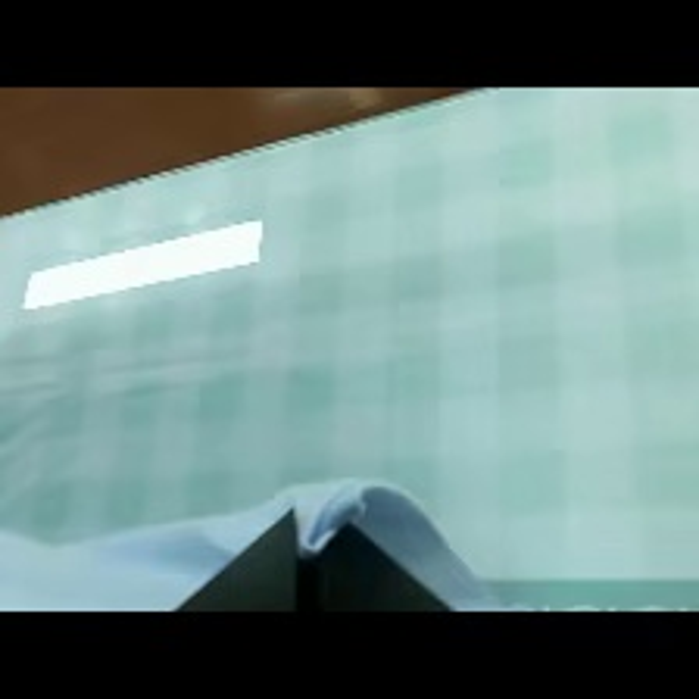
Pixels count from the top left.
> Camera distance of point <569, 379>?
roughly 0.447 m
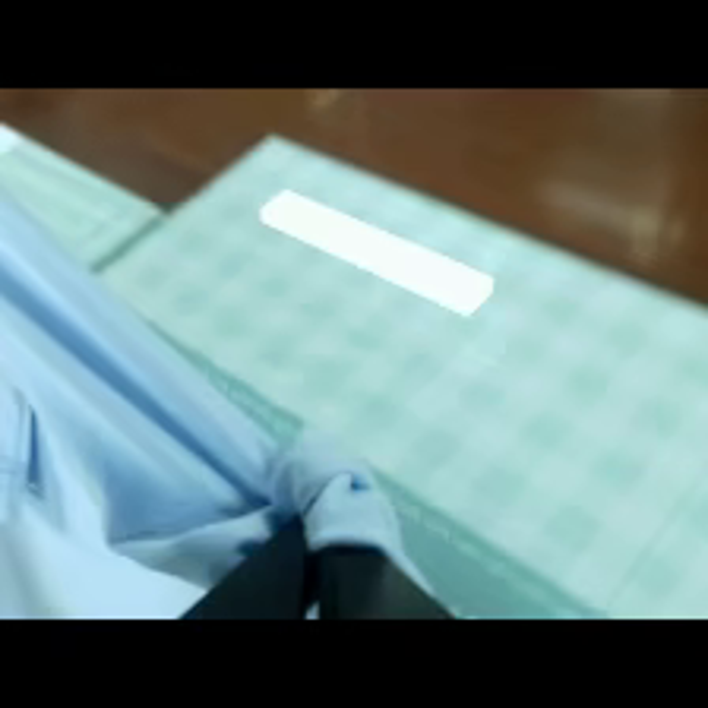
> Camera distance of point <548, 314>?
roughly 0.810 m
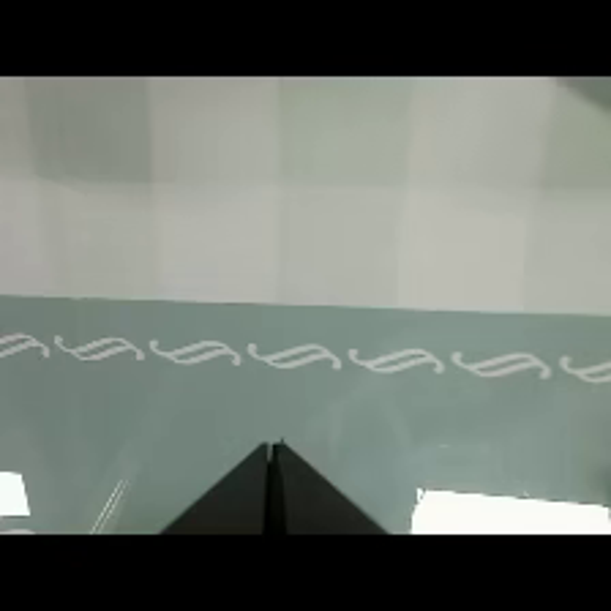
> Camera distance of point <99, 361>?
roughly 0.243 m
